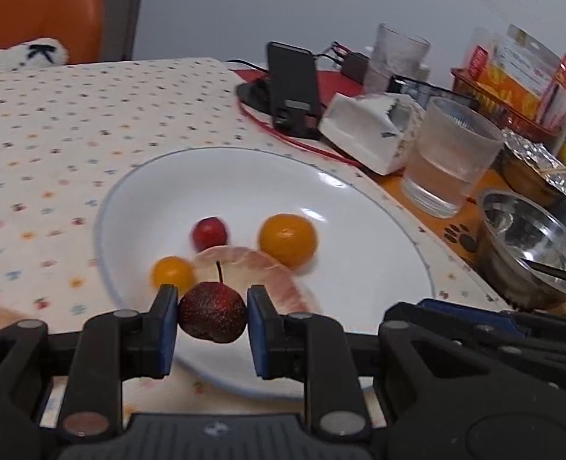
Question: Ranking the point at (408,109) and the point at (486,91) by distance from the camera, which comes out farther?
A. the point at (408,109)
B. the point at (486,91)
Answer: B. the point at (486,91)

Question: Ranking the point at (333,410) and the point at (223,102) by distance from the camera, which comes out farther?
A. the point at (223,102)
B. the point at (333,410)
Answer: A. the point at (223,102)

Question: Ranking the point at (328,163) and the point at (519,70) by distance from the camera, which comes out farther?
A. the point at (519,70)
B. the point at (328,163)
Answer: A. the point at (519,70)

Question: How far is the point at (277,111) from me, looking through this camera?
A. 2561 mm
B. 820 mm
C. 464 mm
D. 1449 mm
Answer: C. 464 mm

